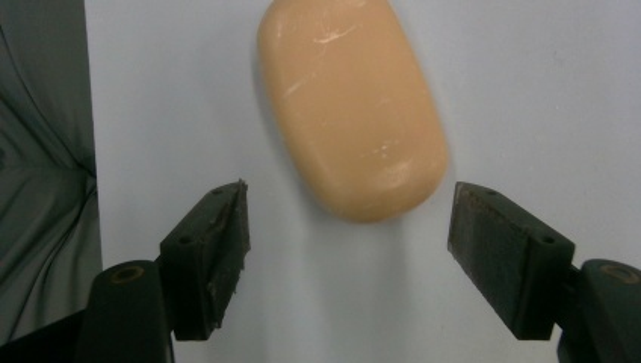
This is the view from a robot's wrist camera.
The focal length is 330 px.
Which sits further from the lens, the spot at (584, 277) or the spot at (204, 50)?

The spot at (204, 50) is farther.

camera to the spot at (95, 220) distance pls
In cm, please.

23.2 centimetres.

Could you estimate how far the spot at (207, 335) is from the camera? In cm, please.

7.0 centimetres from the camera.

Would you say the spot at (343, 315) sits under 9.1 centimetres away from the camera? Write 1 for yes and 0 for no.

0

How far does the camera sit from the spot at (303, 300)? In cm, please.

I'd estimate 13.7 centimetres.

